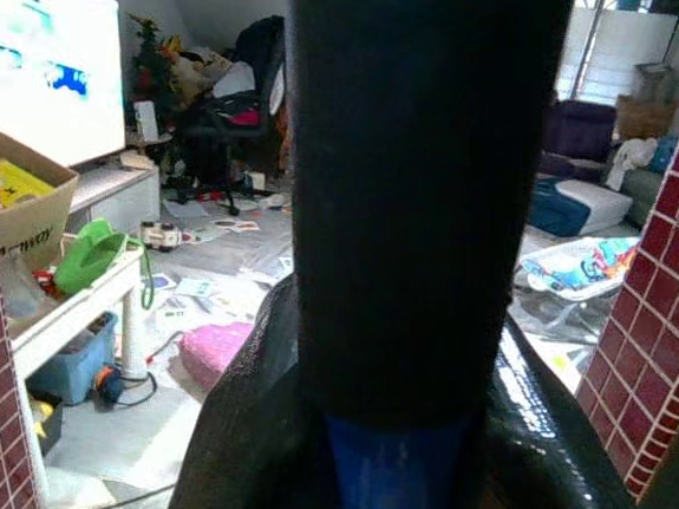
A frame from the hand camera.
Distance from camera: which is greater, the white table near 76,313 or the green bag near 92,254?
green bag

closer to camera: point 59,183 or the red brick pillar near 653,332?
red brick pillar near 653,332

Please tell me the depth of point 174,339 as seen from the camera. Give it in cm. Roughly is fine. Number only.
150

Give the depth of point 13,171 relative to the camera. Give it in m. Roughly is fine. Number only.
1.15

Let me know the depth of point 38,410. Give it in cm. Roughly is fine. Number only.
105

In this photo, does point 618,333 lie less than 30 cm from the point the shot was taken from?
No

